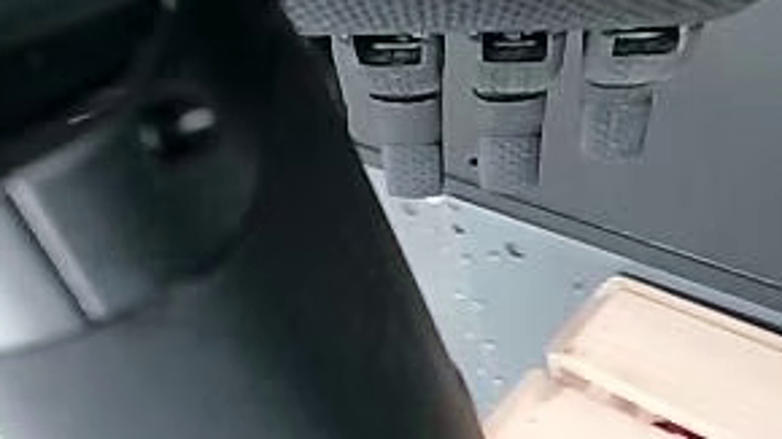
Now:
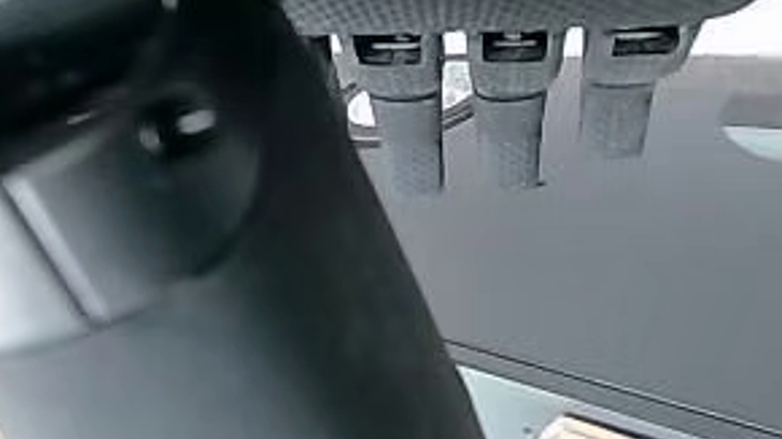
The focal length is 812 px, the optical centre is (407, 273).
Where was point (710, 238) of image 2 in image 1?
[781, 104]
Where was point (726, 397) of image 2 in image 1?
out of view
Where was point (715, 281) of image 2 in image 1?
out of view
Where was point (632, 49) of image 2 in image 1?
on the gripper
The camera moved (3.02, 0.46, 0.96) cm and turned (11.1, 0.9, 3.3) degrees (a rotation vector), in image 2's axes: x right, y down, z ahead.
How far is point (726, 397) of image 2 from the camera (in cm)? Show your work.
Same point in image 1: out of view, so can't triangulate
Depth ≈ 41.8 cm
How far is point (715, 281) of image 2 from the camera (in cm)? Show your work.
Same point in image 1: out of view, so can't triangulate
Depth ≈ 48.5 cm
